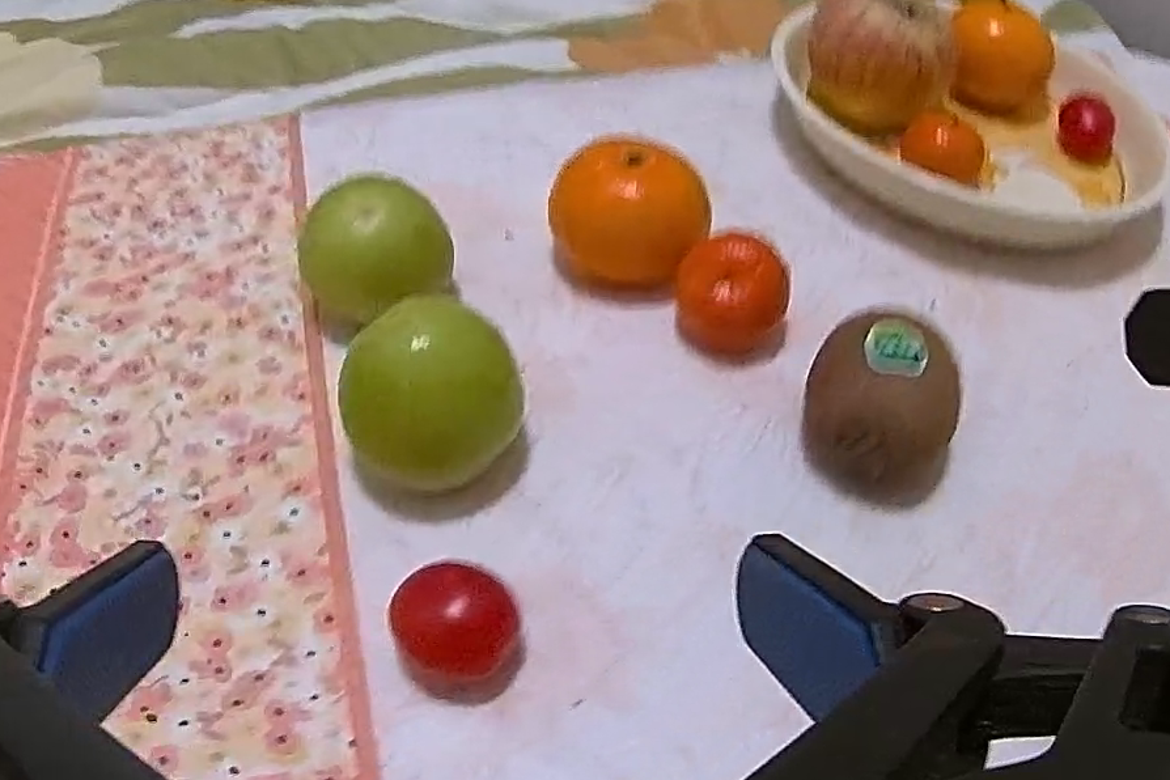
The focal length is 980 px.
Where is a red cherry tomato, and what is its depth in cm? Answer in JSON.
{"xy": [449, 618], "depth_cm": 23.3}
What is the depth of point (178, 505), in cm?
28.9
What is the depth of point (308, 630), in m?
0.257
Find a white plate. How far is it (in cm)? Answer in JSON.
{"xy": [1024, 221], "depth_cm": 32.3}
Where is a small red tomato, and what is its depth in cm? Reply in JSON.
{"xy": [1081, 121], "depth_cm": 38.7}
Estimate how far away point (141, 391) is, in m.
0.326
